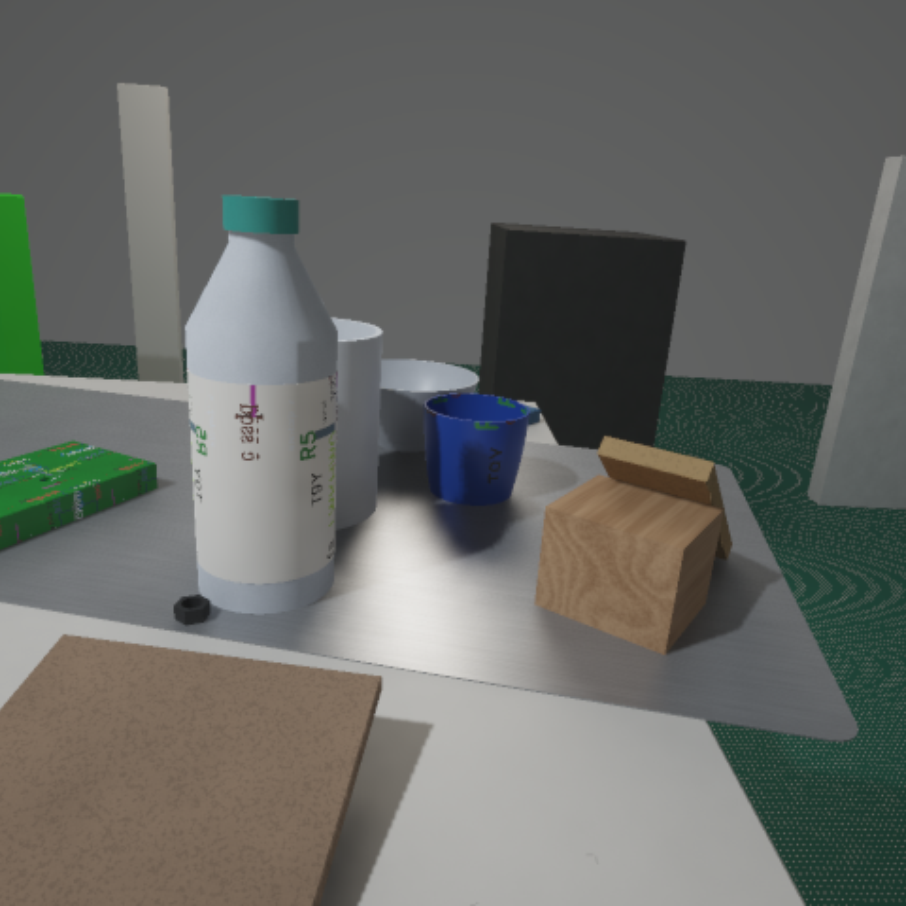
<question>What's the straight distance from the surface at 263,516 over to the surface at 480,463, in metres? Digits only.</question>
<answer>0.165</answer>
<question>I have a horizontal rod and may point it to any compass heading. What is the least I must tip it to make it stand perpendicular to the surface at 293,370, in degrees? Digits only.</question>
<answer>0</answer>
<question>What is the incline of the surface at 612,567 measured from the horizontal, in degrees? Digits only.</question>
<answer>90</answer>
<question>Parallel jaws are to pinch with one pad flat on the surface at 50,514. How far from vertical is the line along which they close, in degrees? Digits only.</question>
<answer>90</answer>
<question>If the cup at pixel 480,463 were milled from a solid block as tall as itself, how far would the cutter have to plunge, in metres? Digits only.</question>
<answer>0.053</answer>
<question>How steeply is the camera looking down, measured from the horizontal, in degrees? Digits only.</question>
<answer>19</answer>
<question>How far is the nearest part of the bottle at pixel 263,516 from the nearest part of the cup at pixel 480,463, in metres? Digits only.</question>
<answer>0.102</answer>
